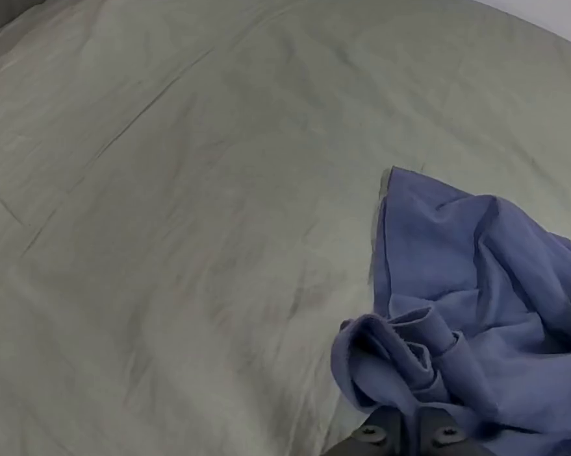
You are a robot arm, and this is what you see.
I need to know which of point (458, 191) and point (290, 322) is farther from the camera.
point (458, 191)
Point (368, 264) and point (373, 43): which one is nearer to the camera?
point (368, 264)
Which sits in front relative to the camera, point (287, 52) or point (472, 5)?
point (287, 52)
Say the depth of point (157, 37). Give it in m.
0.436
What distance separates point (368, 264) from point (373, 43)? Give it in m.
0.361
Estimate the real-world distance between point (287, 52) and point (157, 37). Give it in m.
0.176
How far are point (290, 322) and point (458, 191) from each other? Give it in m.
0.176
